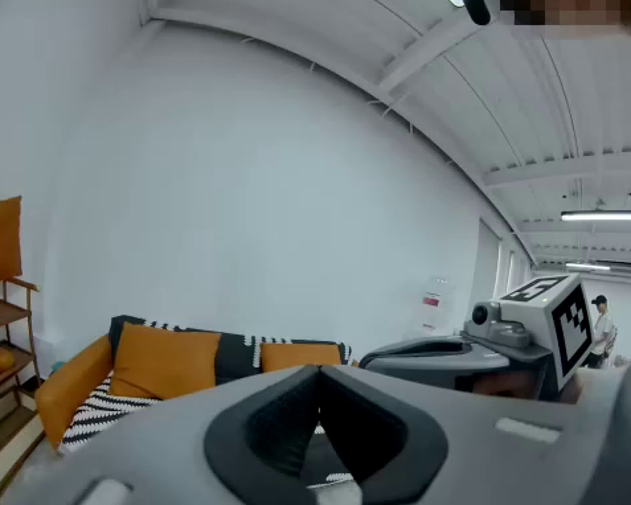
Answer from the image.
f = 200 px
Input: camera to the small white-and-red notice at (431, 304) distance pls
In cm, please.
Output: Around 156.8 cm.
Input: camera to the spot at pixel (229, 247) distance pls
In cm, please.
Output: Around 114.0 cm.
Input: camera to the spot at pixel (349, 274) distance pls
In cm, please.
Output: Around 147.9 cm.
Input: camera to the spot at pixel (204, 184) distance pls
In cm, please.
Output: Around 107.4 cm.
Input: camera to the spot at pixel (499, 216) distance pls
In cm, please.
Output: Around 281.7 cm.
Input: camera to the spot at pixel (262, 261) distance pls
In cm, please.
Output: Around 122.0 cm.
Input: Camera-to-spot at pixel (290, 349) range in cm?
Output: Around 113.7 cm.
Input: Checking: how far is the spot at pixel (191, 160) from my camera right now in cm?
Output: Around 103.3 cm.
